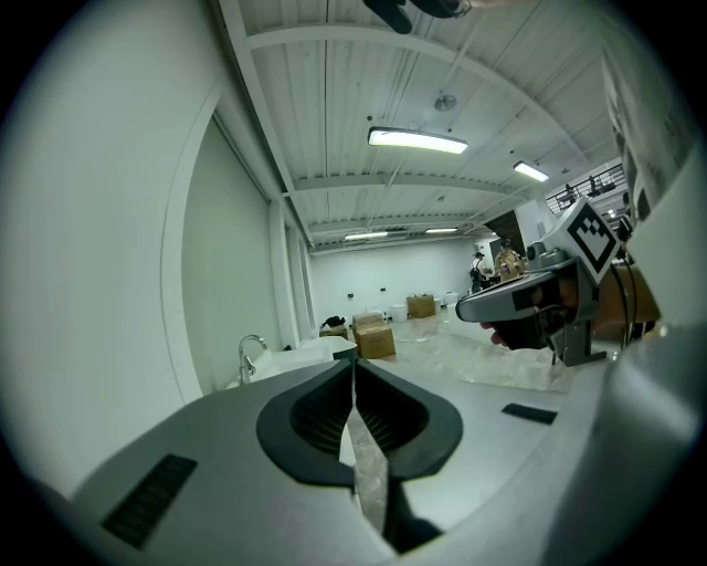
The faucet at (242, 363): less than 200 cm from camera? yes
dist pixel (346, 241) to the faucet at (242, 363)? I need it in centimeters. 460.7 cm
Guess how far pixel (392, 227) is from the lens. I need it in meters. 4.764 m
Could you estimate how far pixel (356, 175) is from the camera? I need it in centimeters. 239.0 cm
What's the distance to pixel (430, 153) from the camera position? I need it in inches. 79.6 in
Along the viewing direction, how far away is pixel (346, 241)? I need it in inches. 196.0 in
